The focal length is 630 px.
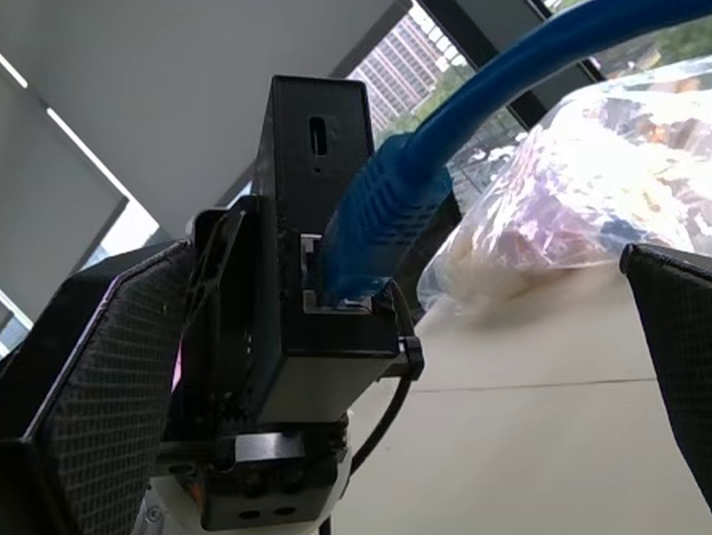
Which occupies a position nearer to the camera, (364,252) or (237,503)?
(364,252)

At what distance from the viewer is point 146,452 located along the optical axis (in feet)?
0.262

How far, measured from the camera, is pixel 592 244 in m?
0.473

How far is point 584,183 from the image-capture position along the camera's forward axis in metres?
0.495

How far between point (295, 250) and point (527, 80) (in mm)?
64

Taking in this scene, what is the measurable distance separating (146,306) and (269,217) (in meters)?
0.054

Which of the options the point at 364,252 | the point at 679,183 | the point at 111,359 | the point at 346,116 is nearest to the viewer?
the point at 111,359

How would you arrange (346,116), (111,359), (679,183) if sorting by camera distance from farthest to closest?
(679,183) > (346,116) > (111,359)

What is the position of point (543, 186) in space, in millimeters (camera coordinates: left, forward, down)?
(-157, 527, -68)

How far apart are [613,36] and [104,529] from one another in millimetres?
74

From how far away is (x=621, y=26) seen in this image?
60mm

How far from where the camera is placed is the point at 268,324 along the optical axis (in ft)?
0.427

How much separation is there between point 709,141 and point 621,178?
64 millimetres

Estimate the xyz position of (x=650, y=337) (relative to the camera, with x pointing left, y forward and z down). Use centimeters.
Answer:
(-4.5, 9.8, 1.1)

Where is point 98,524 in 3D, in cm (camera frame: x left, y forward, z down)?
(2.7, 6.8, 2.7)

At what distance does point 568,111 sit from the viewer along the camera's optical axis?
569 mm

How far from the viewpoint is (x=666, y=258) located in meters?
0.091

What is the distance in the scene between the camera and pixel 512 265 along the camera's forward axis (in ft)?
1.784

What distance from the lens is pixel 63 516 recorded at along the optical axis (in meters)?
0.063

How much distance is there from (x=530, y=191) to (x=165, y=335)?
48.9cm

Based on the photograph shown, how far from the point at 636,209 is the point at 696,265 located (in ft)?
1.292

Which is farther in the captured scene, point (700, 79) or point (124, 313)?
point (700, 79)
